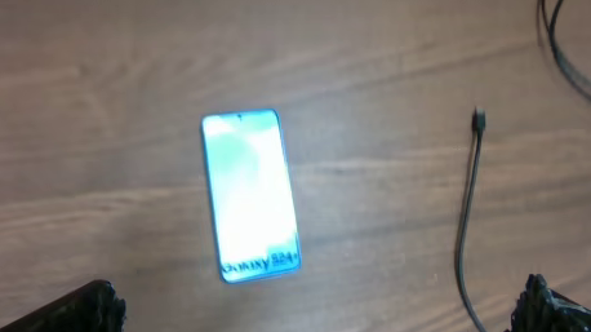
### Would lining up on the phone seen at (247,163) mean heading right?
no

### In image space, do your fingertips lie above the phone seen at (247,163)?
no

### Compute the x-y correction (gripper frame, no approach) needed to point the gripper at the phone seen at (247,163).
left by 7.4 cm, down by 11.3 cm

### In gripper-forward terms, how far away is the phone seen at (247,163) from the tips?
28.9 cm

